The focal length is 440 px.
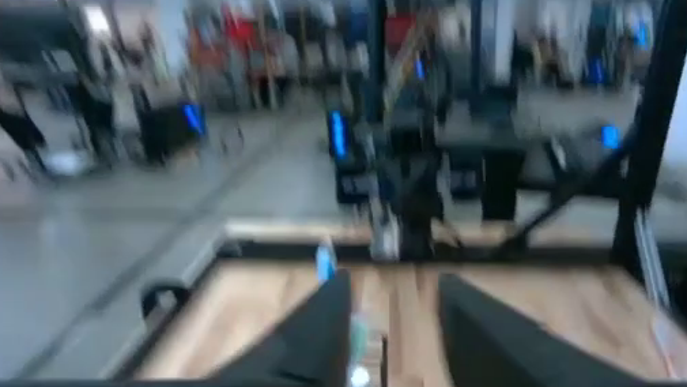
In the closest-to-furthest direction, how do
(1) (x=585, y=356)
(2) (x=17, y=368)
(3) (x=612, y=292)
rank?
(1) (x=585, y=356) < (3) (x=612, y=292) < (2) (x=17, y=368)

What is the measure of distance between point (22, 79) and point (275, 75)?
2.04 metres

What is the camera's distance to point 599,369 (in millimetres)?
60

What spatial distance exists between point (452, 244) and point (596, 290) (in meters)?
0.28

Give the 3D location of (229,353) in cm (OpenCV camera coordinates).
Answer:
(-16.6, 23.3, 63.4)

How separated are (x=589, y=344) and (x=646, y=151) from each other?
31.2 centimetres

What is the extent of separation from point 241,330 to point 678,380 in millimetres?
609

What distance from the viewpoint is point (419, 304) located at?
73.7 centimetres

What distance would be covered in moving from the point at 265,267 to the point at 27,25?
11.548 feet

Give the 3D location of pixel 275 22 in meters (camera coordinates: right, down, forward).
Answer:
(-0.642, -1.614, 4.256)

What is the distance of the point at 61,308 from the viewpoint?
85.43 inches

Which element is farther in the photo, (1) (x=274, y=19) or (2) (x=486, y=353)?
(1) (x=274, y=19)

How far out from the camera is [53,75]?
3.44 meters

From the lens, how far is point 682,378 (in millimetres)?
543

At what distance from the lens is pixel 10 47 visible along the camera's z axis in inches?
130.22

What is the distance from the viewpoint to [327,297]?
89 millimetres

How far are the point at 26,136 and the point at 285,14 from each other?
7.895 ft

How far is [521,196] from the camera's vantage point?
3.688ft

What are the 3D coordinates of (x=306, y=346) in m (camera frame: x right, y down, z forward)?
(-0.006, 0.024, 0.067)

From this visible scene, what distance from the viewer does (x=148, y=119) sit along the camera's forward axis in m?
3.68

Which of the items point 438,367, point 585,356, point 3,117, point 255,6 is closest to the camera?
point 585,356

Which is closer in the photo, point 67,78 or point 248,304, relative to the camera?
point 248,304

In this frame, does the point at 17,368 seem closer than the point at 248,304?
No
